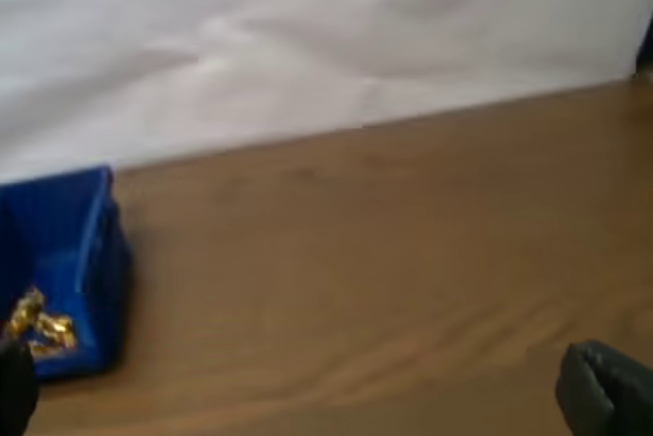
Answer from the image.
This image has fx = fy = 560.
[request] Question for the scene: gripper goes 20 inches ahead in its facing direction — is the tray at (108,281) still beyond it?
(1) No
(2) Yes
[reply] (1) No
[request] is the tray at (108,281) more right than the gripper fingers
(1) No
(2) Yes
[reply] (1) No
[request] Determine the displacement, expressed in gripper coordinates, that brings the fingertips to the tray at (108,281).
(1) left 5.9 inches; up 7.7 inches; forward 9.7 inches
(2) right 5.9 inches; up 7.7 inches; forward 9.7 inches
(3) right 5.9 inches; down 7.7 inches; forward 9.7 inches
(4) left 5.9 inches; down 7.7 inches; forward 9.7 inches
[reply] (4) left 5.9 inches; down 7.7 inches; forward 9.7 inches
